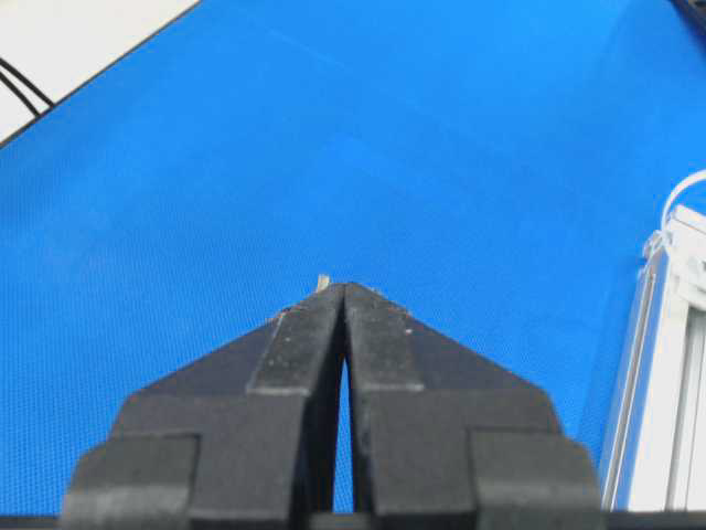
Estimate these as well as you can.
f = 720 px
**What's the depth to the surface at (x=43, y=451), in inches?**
10 in

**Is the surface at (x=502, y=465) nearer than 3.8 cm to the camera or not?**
No

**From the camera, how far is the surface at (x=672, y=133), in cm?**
41 cm

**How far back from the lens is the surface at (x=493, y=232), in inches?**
14 in

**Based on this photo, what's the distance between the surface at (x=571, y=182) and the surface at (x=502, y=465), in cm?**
33 cm

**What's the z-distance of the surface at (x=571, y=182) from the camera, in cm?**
38 cm

